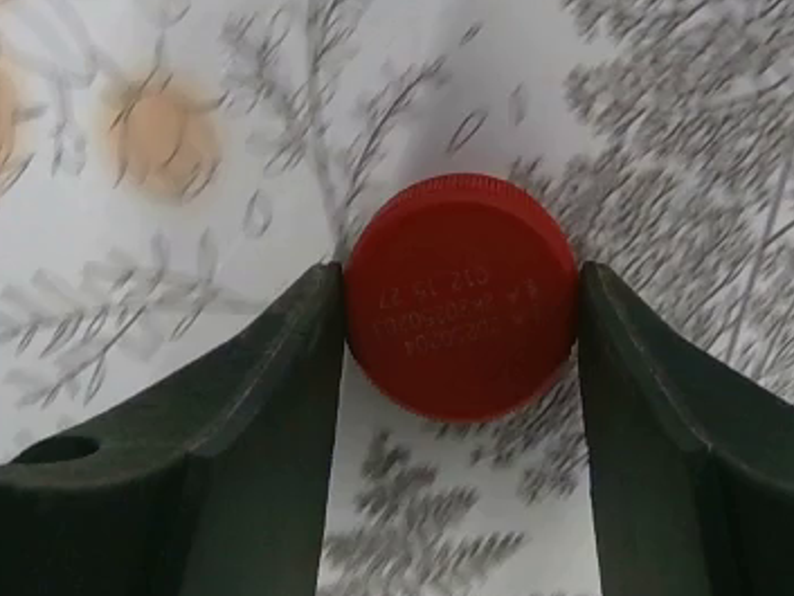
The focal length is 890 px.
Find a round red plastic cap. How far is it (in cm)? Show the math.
Location: (462, 268)
Edges: (461, 174), (461, 419)
Apparent size = 419 - 174 = 245 px
Physical size ≈ 4.1 cm
Distance from the camera = focal length × physical size / apparent size = 890 × 4.1 / 245 = 14.9 cm
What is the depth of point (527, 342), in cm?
14.1
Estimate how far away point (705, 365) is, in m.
0.10
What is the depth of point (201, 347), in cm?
15.6
